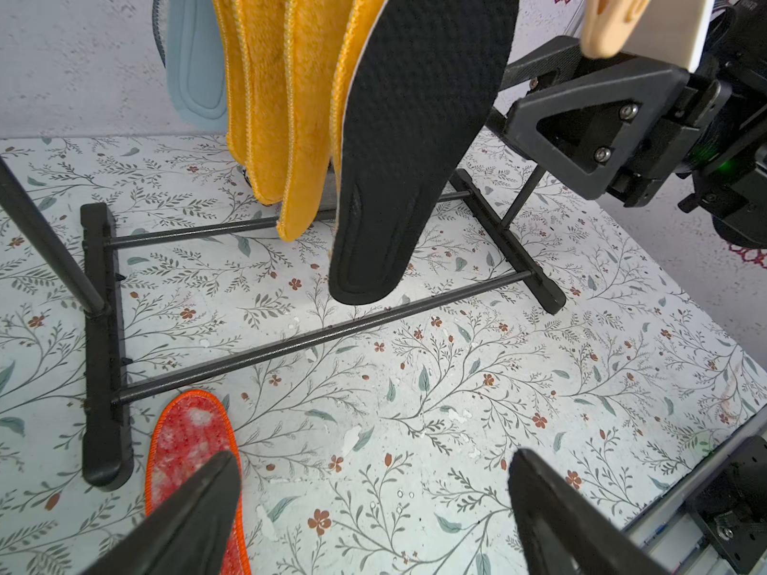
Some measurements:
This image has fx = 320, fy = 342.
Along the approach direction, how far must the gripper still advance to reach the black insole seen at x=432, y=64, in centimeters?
9.8 cm.
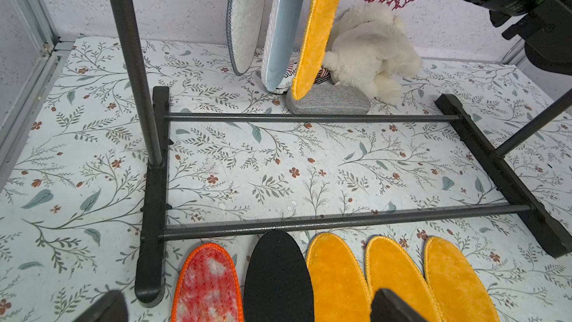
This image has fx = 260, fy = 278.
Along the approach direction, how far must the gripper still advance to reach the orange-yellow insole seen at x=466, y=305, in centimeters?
13.8 cm.
